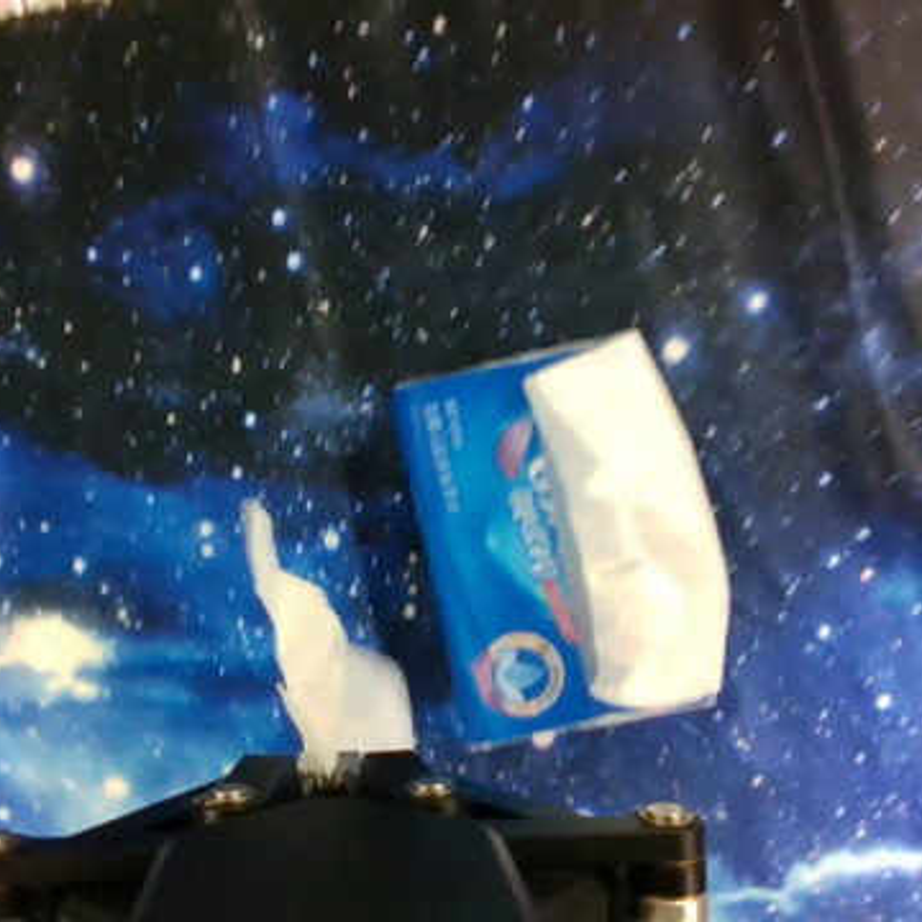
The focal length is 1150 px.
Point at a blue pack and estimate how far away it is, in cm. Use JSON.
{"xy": [472, 452], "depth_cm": 41.6}
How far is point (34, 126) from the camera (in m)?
0.453
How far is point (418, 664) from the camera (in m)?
0.467
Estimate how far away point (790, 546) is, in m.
0.468
